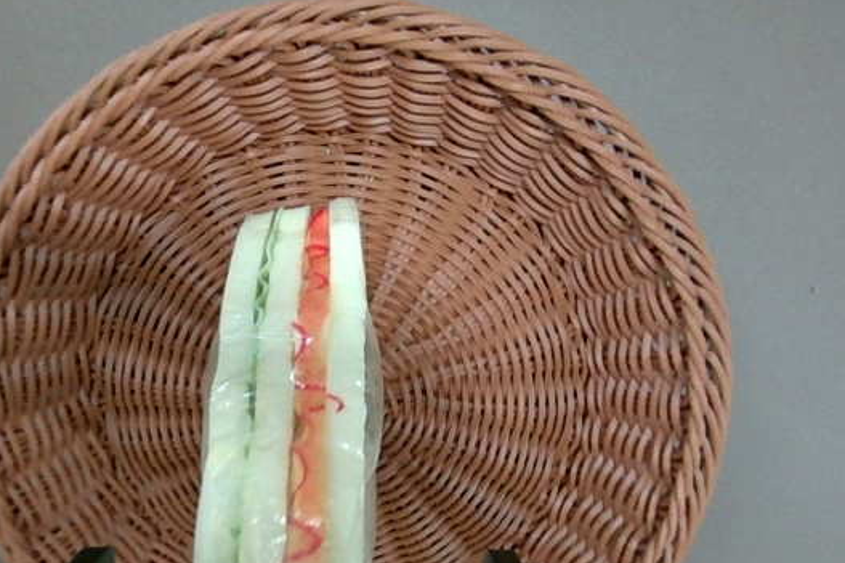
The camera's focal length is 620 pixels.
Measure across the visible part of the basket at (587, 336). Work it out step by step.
True size ≈ 28.9 cm
Edge pixels: (1, 552), (670, 180)
Size in pixels = √((670 − 1)² + (552 − 180)²) = 765 px
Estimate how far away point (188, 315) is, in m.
0.270
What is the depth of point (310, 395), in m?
0.194
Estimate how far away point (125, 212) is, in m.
0.253
